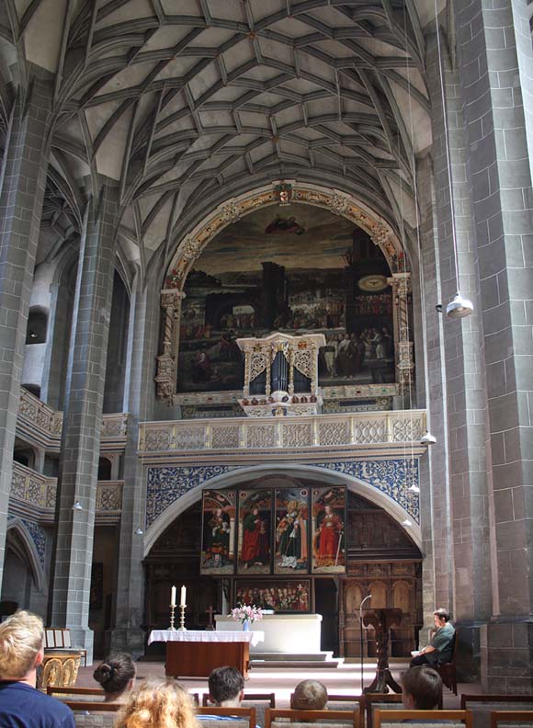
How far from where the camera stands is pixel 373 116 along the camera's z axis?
70.2 feet

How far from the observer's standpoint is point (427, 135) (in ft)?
63.8

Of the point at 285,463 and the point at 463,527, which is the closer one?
the point at 463,527

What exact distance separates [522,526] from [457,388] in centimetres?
489

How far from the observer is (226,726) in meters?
4.05

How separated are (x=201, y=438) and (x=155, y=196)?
7673 millimetres

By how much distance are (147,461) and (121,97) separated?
31.3 ft

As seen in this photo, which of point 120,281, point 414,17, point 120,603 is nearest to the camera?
point 414,17

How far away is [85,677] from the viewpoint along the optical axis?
13.9 meters

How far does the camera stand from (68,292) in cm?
2598

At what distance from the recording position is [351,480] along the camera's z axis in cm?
2075

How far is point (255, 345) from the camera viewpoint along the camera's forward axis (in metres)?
22.5

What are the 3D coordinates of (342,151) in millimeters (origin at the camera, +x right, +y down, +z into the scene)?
(2247, -6305, 23859)

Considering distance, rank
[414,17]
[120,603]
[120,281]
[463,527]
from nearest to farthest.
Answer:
[463,527], [414,17], [120,603], [120,281]

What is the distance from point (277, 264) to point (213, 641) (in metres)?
14.4

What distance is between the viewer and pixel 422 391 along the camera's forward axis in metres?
21.4

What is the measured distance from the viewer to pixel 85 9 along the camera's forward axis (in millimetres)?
17328

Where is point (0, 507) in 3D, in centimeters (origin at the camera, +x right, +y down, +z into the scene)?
(-459, 248, 1389)

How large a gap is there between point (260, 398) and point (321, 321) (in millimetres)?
3314

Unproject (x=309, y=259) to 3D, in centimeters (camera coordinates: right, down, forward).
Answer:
(130, -318, 2455)

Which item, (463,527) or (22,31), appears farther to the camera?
(22,31)

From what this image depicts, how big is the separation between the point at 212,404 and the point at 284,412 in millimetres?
2586

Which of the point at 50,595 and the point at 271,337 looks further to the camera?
the point at 271,337
